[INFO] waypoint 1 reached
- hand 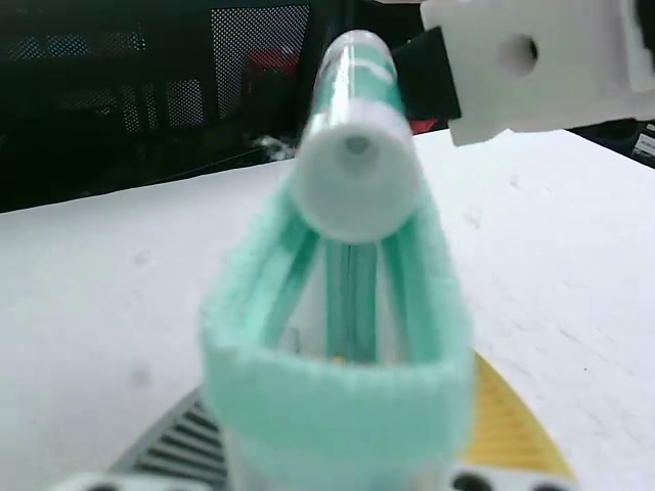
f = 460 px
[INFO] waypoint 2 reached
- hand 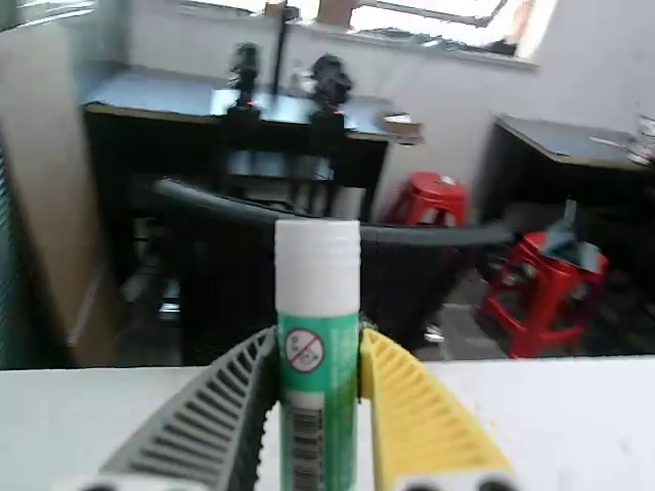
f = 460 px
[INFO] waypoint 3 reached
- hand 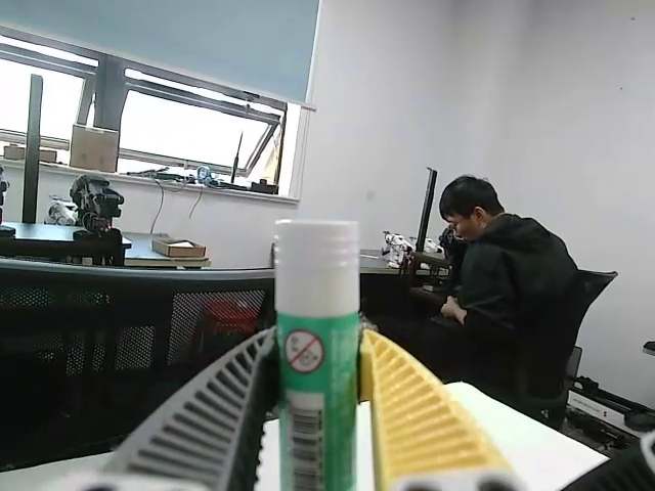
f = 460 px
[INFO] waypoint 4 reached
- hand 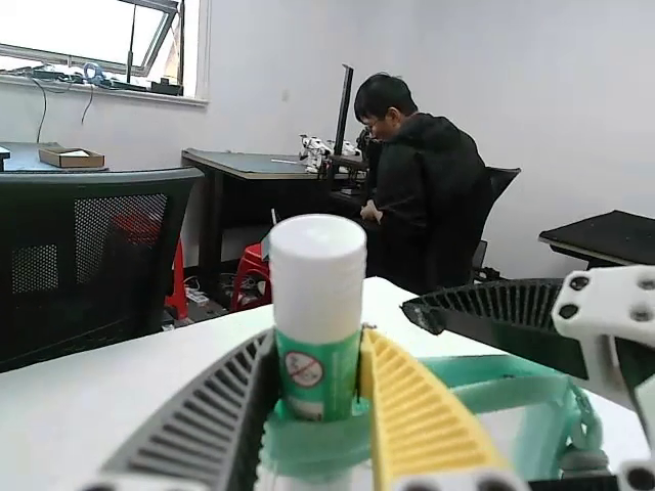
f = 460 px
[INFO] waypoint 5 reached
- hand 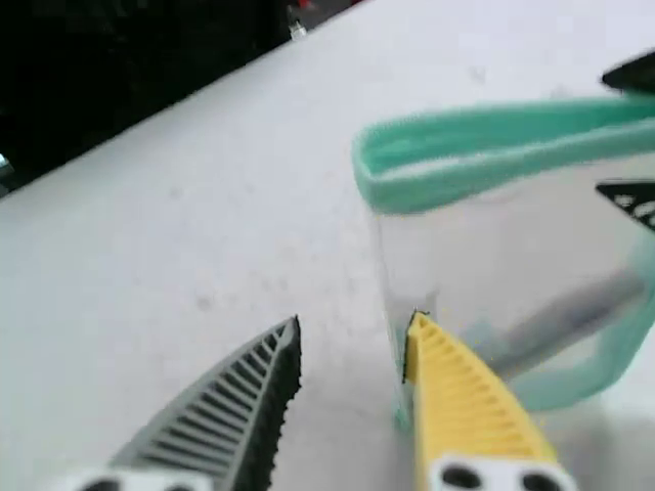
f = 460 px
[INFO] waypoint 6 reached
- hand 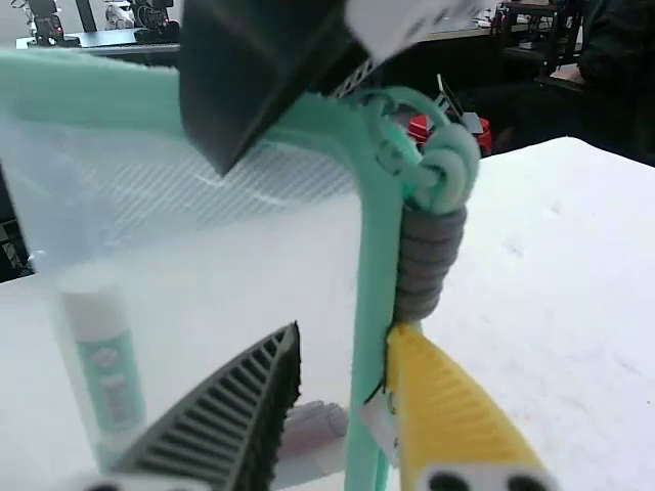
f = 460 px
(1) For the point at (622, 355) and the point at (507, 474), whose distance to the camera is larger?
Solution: The point at (622, 355)
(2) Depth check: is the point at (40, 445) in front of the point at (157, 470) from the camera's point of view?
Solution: No
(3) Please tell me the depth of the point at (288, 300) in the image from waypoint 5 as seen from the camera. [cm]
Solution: 34.5 centimeters
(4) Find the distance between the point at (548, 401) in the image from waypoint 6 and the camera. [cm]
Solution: 31.2 centimeters
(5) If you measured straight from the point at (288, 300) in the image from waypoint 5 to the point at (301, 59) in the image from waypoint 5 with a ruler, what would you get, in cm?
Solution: 29.7 centimeters
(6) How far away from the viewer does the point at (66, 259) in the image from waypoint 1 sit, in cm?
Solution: 38.5 centimeters
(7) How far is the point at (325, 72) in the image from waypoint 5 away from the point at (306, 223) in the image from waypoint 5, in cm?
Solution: 20.0 centimeters
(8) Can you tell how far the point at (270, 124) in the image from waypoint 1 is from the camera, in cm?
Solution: 69.5 centimeters
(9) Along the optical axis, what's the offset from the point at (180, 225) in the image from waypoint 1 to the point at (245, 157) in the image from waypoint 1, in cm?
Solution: 28.2 centimeters
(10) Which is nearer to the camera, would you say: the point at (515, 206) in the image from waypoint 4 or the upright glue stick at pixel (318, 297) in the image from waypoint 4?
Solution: The upright glue stick at pixel (318, 297) in the image from waypoint 4
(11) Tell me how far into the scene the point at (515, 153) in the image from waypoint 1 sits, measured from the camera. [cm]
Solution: 59.5 centimeters
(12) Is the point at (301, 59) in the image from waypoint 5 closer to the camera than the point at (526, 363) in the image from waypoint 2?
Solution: Yes
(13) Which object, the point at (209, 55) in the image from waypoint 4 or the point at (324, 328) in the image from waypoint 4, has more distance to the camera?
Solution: The point at (209, 55) in the image from waypoint 4
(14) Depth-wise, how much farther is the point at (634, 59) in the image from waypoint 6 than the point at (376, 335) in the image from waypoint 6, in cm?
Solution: 106.5 centimeters
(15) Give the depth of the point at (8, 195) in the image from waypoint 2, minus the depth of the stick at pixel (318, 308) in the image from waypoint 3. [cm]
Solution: 82.6 centimeters
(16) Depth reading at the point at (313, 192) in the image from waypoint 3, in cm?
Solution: 268.8 centimeters
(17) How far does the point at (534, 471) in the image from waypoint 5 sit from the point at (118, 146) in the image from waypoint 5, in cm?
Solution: 48.7 centimeters
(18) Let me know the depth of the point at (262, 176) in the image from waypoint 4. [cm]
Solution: 200.6 centimeters
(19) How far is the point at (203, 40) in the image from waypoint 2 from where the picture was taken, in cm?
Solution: 180.7 centimeters
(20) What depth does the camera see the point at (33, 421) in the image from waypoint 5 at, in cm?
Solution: 32.1 centimeters
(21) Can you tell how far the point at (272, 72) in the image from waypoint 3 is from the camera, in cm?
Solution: 237.0 centimeters
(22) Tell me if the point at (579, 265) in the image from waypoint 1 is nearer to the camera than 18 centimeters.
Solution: No
